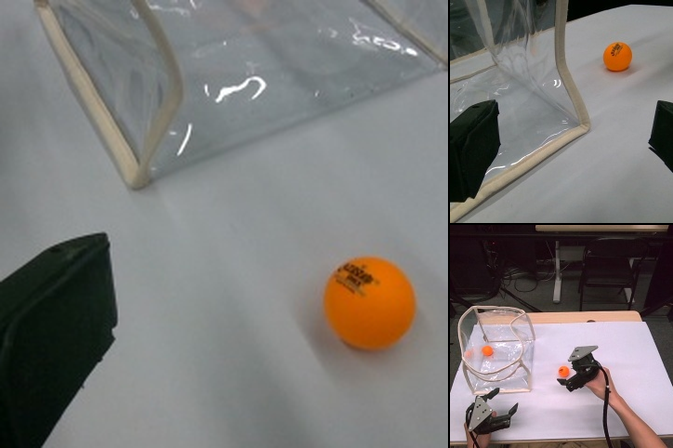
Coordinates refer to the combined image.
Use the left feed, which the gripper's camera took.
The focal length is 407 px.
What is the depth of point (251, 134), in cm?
25.6
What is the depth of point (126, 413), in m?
0.170
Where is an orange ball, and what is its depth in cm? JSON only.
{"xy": [368, 303], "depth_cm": 16.1}
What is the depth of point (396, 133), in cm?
26.2
